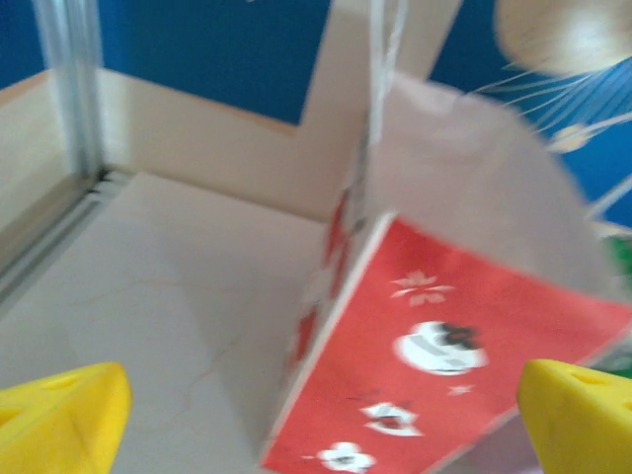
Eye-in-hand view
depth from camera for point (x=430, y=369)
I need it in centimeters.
approximately 19.7 centimeters
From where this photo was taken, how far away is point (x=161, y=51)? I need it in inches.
approximately 17.6 inches
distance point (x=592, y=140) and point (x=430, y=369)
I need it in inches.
approximately 16.3 inches
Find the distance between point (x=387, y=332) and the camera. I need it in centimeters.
approximately 18.5 centimeters
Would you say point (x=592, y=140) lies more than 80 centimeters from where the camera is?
nope
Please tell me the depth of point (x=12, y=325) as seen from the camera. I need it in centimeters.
approximately 34.1 centimeters
